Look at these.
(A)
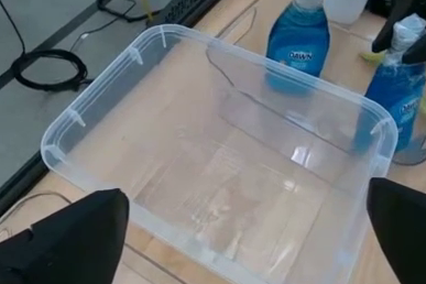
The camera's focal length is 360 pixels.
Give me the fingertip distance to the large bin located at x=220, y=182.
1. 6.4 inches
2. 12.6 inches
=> 2. 12.6 inches
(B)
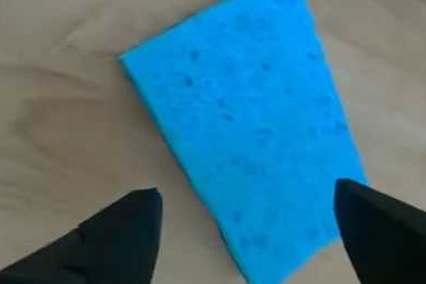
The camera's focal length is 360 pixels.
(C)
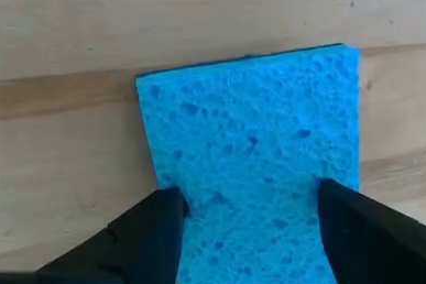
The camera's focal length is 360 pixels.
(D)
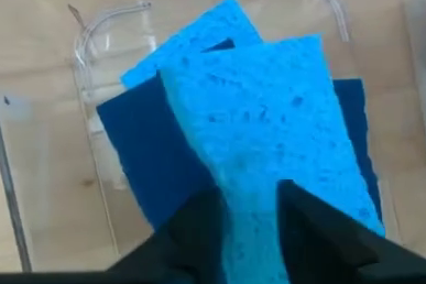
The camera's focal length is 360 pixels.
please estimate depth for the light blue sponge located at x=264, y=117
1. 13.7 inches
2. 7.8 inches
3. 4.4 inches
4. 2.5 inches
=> 3. 4.4 inches
